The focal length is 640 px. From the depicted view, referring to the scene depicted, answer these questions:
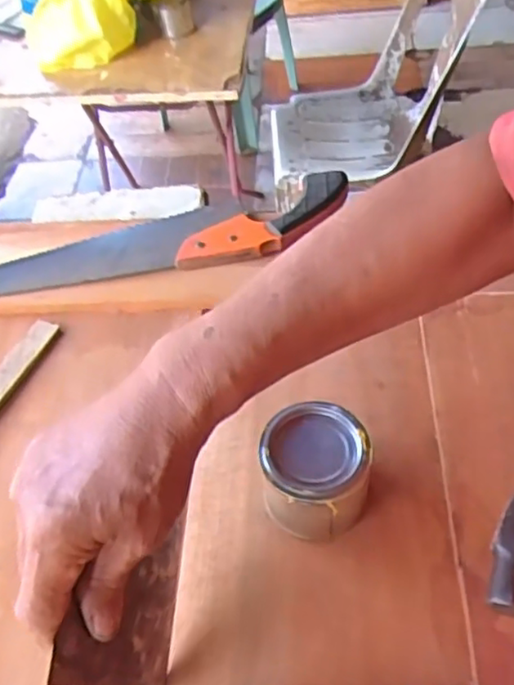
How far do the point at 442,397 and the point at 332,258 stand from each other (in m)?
0.192

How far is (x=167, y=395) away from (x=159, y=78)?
0.899 meters

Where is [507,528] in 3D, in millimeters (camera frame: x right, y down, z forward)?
(158, 117, 399)

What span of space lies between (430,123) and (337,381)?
1098 millimetres

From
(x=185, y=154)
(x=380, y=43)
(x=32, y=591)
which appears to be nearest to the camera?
(x=32, y=591)

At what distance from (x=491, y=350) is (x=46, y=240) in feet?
1.395

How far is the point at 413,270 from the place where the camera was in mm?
347

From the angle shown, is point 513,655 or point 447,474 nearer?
point 513,655

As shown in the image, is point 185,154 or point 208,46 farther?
point 185,154

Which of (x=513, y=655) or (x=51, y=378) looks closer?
(x=513, y=655)

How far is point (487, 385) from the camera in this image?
0.490m

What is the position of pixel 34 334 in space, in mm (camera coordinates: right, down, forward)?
(-189, -7, 564)

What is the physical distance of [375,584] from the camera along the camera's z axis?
41.5 cm

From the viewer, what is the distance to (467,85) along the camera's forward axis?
2150 mm

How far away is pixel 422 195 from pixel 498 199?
0.041 metres

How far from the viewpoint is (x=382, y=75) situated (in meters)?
1.558

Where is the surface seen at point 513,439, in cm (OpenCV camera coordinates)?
(18.6, 7.0, 45.7)

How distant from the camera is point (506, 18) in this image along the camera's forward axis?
2305mm

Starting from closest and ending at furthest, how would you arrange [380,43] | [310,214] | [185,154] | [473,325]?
[473,325], [310,214], [185,154], [380,43]

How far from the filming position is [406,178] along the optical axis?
360 mm

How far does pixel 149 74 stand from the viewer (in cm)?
108.2

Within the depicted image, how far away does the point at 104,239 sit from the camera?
24.47 inches

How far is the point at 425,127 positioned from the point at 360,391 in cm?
110.4
